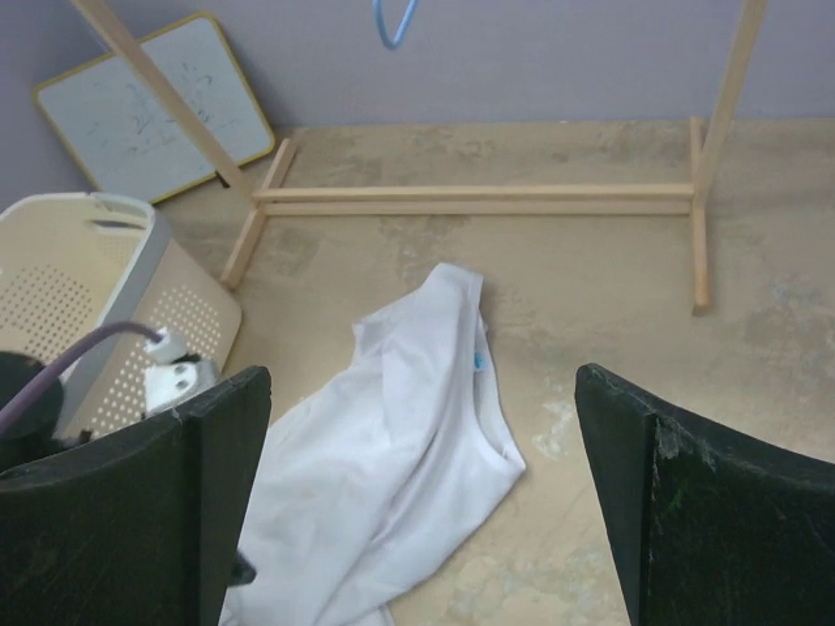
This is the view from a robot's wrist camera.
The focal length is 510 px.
The along-axis distance from the fingertips to the cloth at 381,472 works out to 11 cm.
Centering the tool tip on the cloth at 381,472 calls for a sideways translation of 4 cm left.
